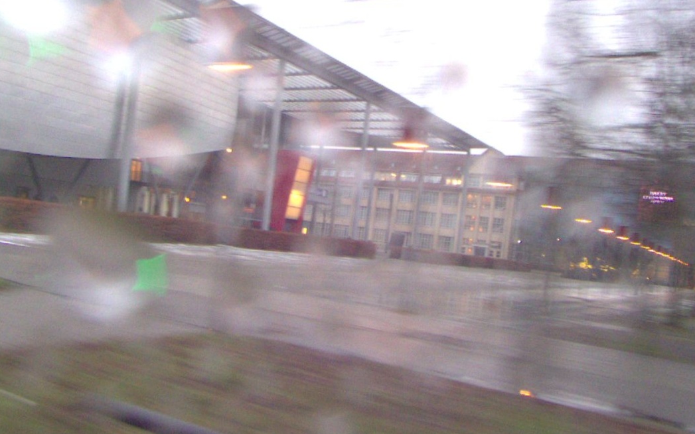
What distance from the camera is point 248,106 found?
8.00 m

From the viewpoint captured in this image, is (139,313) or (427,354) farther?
(139,313)

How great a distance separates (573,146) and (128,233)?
29.8 meters

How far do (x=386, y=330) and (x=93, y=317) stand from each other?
429 centimetres

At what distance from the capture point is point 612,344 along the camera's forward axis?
37.2 ft

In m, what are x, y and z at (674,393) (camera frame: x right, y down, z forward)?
(3.92, 2.04, 7.86)

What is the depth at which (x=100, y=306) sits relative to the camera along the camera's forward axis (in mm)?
9761

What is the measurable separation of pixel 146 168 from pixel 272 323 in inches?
2333

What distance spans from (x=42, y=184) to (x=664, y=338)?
5374 centimetres

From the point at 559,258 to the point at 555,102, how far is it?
3.82ft

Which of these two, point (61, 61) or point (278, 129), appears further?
point (278, 129)

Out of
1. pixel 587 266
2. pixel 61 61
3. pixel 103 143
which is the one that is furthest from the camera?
pixel 103 143

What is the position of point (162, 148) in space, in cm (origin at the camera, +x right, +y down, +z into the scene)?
(-1355, -478, 4780)

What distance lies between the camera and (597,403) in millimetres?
6876

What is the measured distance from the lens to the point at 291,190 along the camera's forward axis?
78961 mm

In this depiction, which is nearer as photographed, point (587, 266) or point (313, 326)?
point (313, 326)

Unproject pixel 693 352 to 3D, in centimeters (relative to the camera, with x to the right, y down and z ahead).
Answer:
(616, 233, 1170)

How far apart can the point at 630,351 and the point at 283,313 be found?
576 cm

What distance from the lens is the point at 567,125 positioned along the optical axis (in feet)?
16.7

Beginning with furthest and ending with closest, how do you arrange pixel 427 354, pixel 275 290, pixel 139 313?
pixel 275 290, pixel 139 313, pixel 427 354

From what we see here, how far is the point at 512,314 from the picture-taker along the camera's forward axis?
15424 mm

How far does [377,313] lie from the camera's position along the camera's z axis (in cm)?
1219

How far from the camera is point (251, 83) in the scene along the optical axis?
797cm
